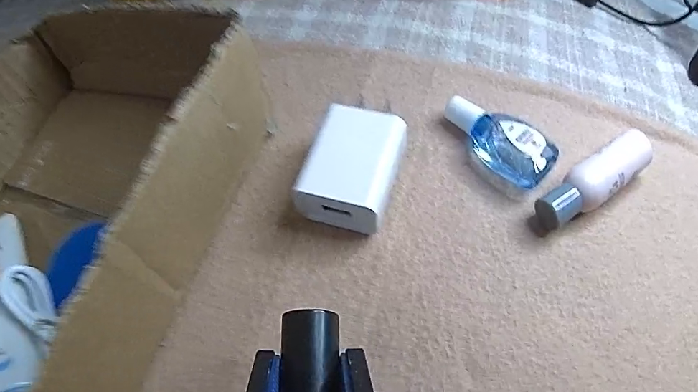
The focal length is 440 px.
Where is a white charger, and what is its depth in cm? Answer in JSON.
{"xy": [348, 176], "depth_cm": 16.9}
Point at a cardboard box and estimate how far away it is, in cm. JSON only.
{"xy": [128, 118], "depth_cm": 22.7}
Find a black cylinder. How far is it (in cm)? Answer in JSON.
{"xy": [312, 367], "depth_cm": 11.4}
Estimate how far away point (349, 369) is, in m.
0.11
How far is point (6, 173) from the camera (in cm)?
22.8
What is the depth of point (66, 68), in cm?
24.3
